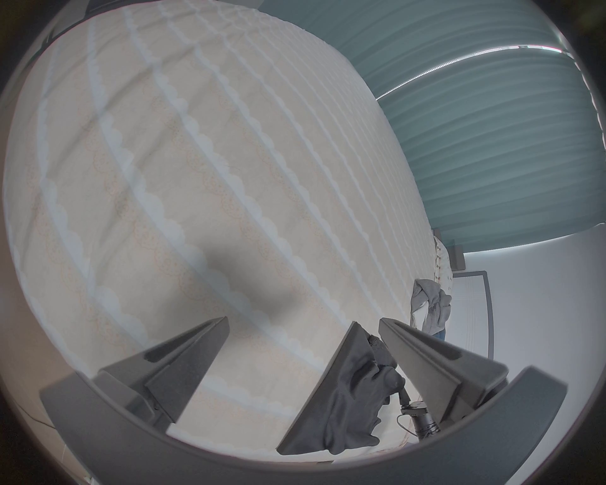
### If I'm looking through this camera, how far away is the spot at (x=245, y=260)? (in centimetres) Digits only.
15.4

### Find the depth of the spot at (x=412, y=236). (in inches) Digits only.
23.8

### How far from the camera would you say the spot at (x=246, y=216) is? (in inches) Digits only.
6.3

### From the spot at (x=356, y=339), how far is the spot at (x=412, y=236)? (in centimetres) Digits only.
56.1

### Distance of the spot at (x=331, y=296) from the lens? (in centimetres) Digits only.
22.6

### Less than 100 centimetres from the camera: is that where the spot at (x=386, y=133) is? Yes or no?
yes

